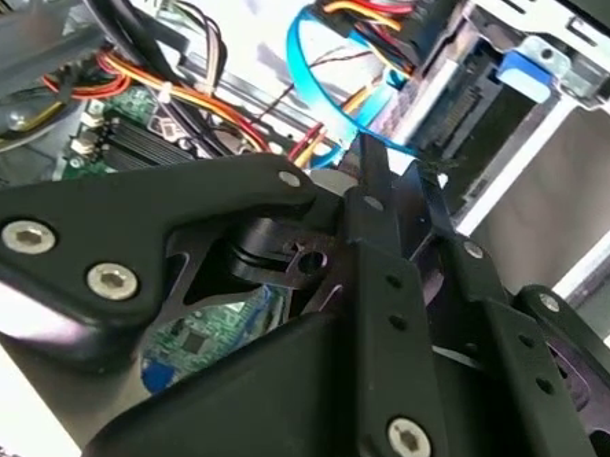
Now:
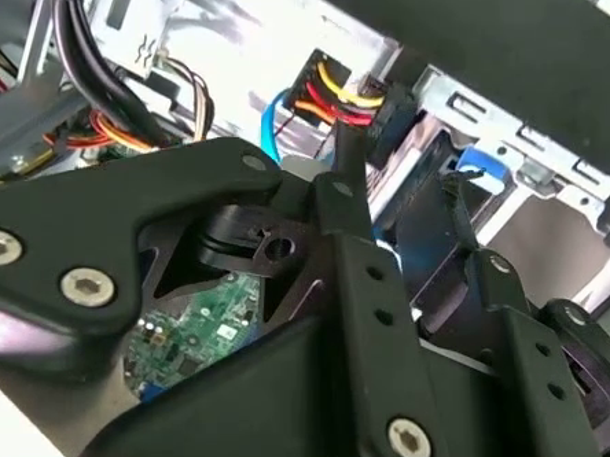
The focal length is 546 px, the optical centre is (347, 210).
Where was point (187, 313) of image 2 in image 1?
hidden
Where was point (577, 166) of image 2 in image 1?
out of view
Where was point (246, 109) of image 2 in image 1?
[257, 64]
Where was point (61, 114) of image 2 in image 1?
[65, 56]
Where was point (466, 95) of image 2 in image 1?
out of view
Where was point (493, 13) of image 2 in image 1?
out of view
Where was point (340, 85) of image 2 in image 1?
out of view
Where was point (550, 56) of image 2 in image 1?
out of view
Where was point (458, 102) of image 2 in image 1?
out of view
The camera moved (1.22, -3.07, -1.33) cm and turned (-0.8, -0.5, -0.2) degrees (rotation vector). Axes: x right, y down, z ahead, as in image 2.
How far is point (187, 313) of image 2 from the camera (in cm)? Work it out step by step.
Same point in image 1: hidden, so can't triangulate
Depth by eye: about 41.6 cm
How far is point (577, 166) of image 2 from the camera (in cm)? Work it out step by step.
Same point in image 1: out of view, so can't triangulate
Depth by eye: about 17.0 cm
